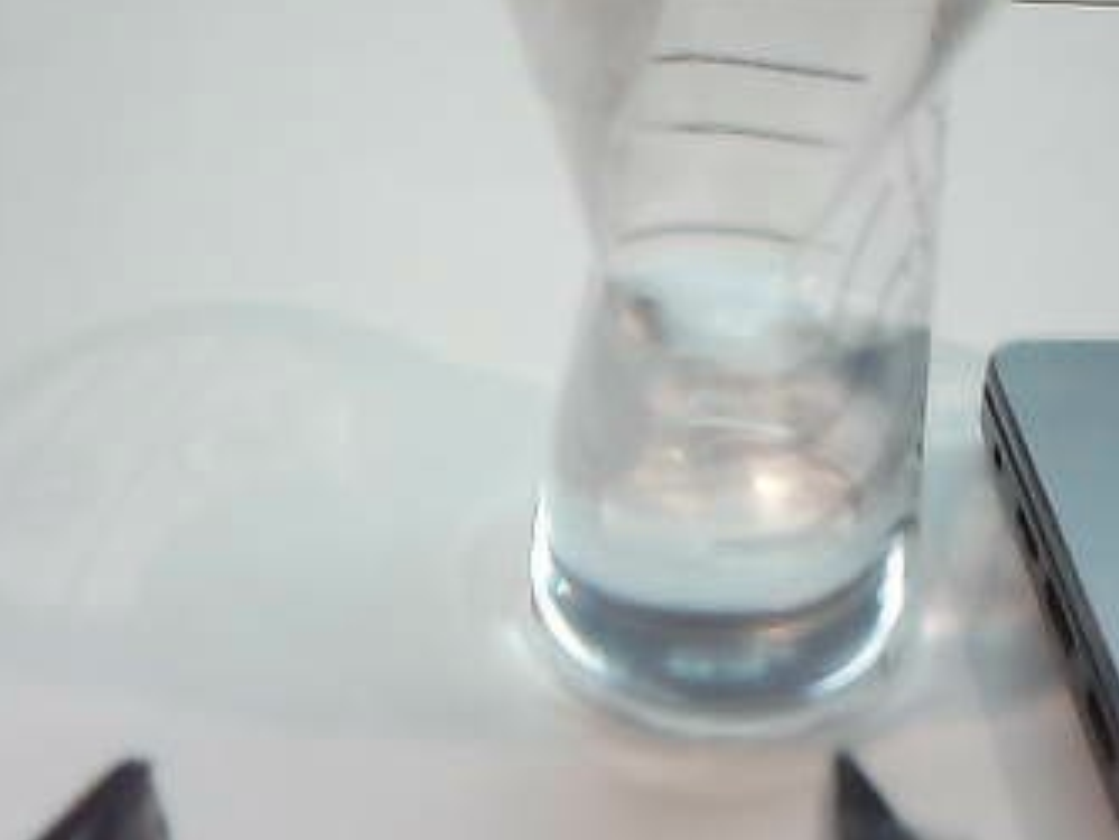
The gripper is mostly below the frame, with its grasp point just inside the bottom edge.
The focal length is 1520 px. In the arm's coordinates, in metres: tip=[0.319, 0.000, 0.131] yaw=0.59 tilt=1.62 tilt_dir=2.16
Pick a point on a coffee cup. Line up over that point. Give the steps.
Coffee cup: at (737, 408)
Where the gripper would land: below the picture
Error right in the picture ≈ 0.024 m
Error up in the picture ≈ 0.116 m
Picture right, in the arm's axes = (cos(yaw), sin(yaw)) = (cos(0.59), sin(0.59)) = (0.831, 0.556)
Picture up, in the arm's axes = (-sin(yaw), cos(yaw)) = (-0.556, 0.831)
Move = error right × picture right + error up × picture up = 0.024 × (0.831, 0.556) + 0.116 × (-0.556, 0.831) = (-0.045, 0.110) m
Goal = tip + move = (0.319, 0.000) + (-0.045, 0.110) = (0.274, 0.110) m
Distance to move = √((-0.045)² + 0.110²) = 0.119 m
Lined up already (within 0.02 m)? 0.119 ≥ 0.02, so no
